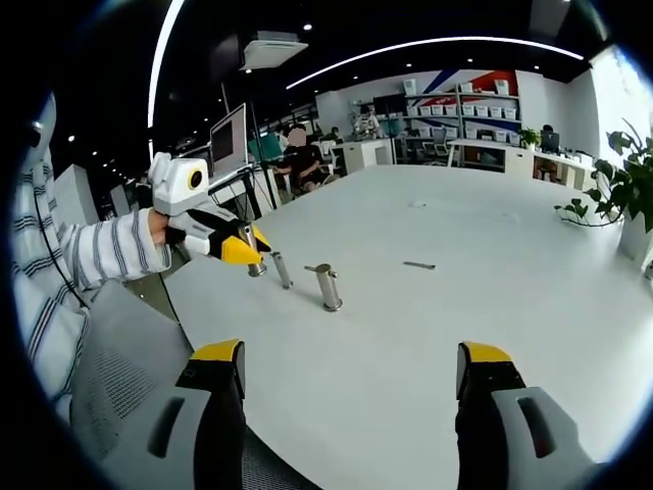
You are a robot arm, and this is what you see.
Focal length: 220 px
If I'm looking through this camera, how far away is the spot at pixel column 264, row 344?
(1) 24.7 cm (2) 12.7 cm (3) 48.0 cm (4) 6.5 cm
1
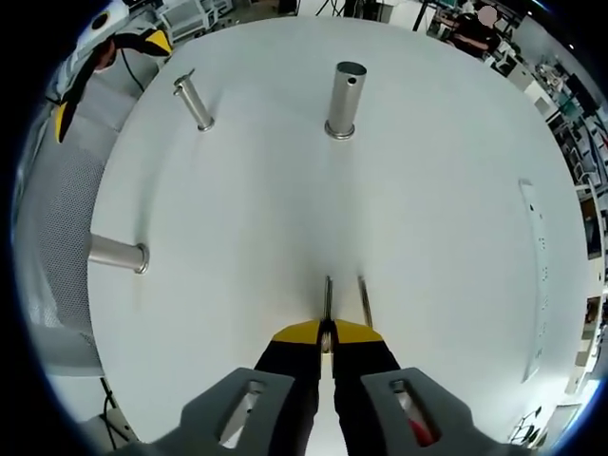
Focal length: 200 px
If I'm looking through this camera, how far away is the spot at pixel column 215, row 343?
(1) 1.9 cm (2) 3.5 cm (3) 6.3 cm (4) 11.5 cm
4
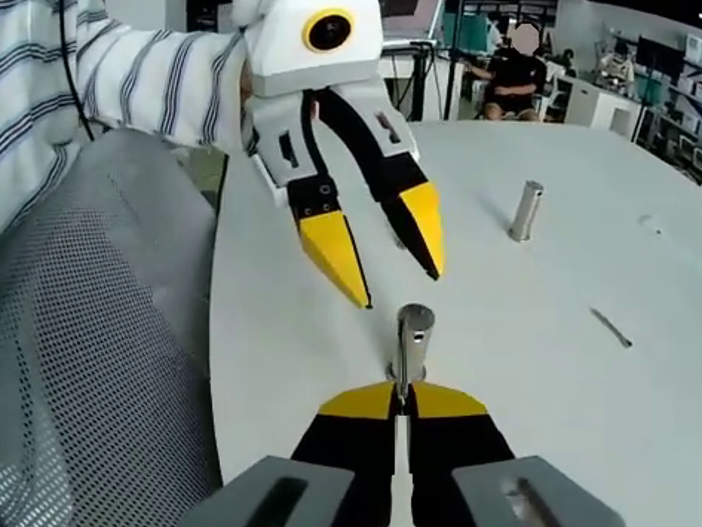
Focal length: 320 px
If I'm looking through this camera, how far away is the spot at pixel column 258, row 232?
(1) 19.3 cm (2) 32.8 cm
2
